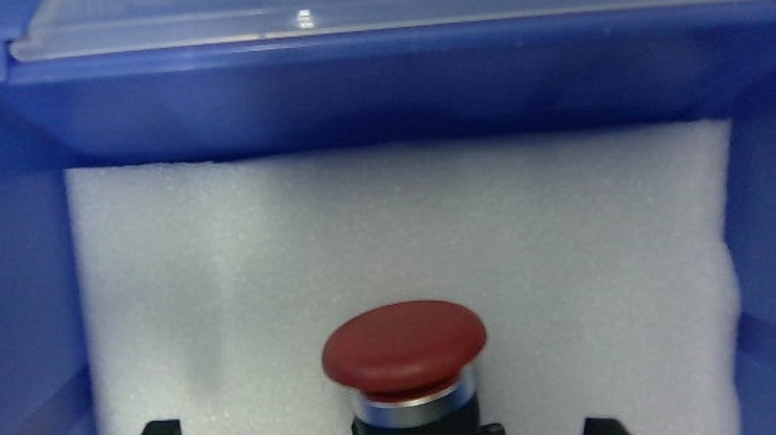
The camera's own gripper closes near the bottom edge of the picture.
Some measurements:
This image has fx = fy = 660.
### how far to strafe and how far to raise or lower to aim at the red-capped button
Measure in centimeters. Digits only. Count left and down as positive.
(-0.1, -2.6)

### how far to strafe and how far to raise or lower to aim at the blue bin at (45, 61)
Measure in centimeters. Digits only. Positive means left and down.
(7.0, -8.7)

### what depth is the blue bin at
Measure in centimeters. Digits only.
13.0

